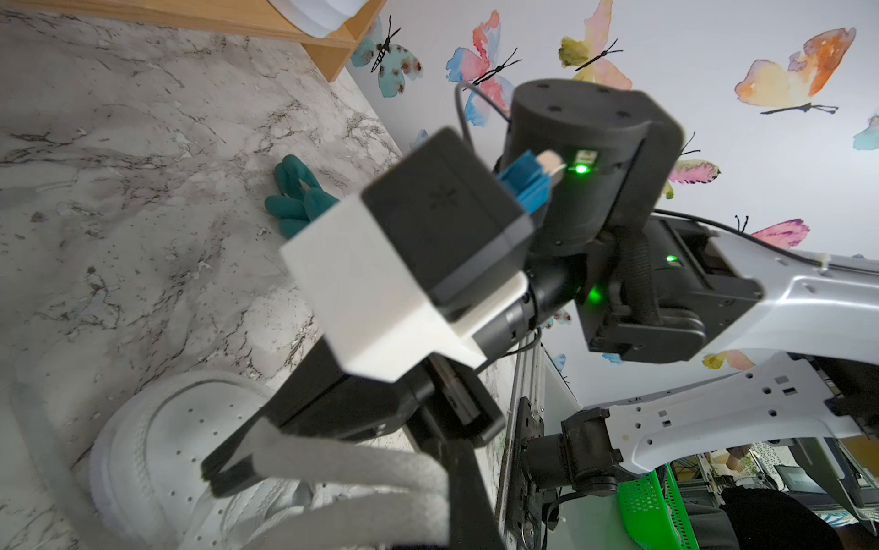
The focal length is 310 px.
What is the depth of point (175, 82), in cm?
27.6
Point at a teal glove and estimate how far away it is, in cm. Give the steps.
Position in the image: (303, 201)
Edges: (273, 215), (314, 176)
Span in the image = √((314 − 273)² + (215 − 176)²) = 57 px
True span ≈ 5.4 cm
Distance from the camera = focal length × true span / span in the image = 310 × 5.4 / 57 = 29.4 cm
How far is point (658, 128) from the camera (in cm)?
11.2
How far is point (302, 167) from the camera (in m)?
0.31
